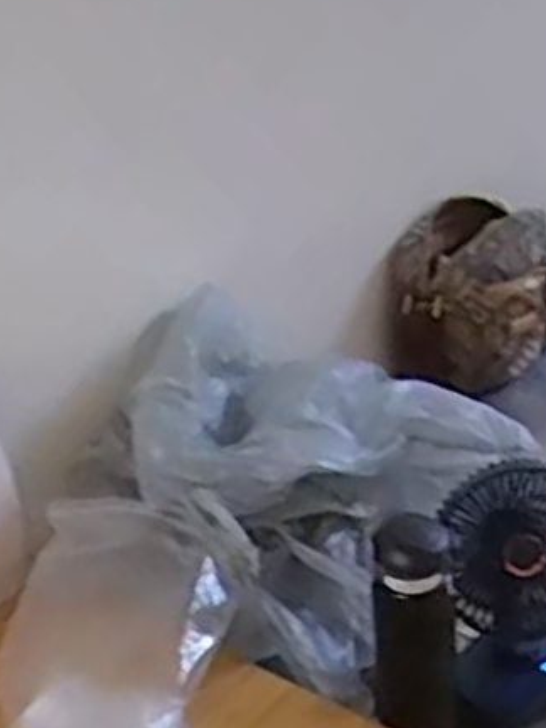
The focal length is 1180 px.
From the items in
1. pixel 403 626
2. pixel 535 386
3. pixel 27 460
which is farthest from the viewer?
pixel 535 386

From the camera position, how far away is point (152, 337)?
1171 millimetres

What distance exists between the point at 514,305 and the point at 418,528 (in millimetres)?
739

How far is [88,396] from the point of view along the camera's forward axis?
45.66 inches

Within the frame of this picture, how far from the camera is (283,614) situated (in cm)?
101.5

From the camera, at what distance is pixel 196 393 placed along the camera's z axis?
1.141 meters

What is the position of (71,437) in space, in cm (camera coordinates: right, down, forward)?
(-18.8, 7.0, 114.4)

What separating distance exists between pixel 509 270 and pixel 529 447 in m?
0.389

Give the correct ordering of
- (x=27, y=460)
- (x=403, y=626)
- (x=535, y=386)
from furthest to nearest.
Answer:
(x=535, y=386) → (x=27, y=460) → (x=403, y=626)

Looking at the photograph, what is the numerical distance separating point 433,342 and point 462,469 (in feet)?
1.337

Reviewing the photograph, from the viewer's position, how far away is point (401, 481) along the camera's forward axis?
46.99 inches

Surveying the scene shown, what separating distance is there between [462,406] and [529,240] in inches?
18.28

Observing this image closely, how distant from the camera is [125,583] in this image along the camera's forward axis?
102.2 centimetres

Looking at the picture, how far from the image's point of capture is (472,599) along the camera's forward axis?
992 millimetres

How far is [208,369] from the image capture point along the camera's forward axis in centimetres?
123.5

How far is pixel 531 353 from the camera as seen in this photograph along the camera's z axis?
5.249 feet

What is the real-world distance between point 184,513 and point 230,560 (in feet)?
0.183

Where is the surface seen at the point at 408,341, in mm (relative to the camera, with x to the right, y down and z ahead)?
(182, -30, 1577)

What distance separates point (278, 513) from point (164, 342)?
0.201 metres

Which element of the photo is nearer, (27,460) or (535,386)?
(27,460)

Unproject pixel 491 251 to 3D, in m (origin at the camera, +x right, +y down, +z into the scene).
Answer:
(0.287, -0.146, 1.540)

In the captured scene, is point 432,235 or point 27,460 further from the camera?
point 432,235

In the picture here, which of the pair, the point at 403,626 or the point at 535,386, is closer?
the point at 403,626
